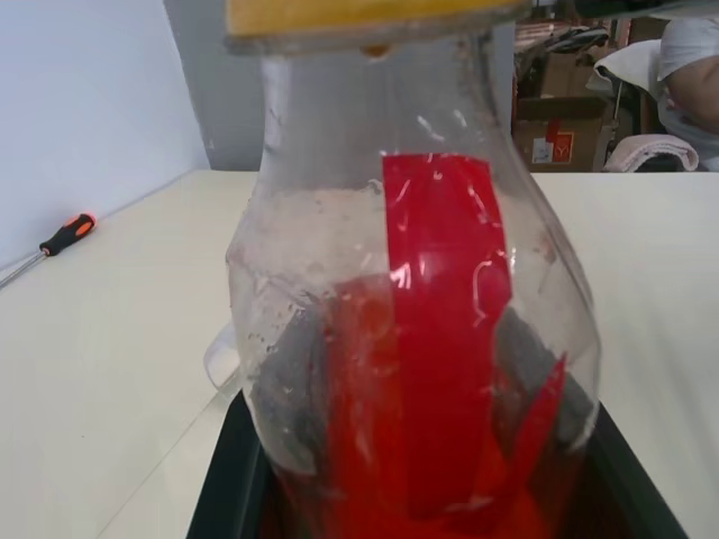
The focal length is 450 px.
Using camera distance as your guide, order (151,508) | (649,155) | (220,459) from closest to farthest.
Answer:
(220,459), (151,508), (649,155)

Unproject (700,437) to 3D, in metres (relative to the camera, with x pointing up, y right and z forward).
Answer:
(-0.091, 0.185, 0.238)

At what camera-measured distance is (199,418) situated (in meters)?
0.298

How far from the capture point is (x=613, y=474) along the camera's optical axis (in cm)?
6.4

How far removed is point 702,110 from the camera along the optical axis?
86.8cm

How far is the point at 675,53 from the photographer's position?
885 mm

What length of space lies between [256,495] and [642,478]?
0.181 feet

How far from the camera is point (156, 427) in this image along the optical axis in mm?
297

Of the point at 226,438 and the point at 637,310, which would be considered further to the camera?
the point at 637,310

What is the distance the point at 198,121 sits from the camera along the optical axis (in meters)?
0.887

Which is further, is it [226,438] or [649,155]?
[649,155]

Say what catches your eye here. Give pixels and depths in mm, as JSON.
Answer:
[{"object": "person", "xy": [690, 69], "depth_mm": 874}]

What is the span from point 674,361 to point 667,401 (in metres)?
0.037

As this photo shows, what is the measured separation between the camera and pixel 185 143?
844 mm

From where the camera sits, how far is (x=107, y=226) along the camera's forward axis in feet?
2.141

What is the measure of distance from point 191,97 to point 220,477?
935 mm

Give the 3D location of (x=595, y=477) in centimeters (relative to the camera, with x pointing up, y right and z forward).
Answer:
(-3.2, 3.6, 6.7)

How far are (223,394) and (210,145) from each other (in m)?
0.720
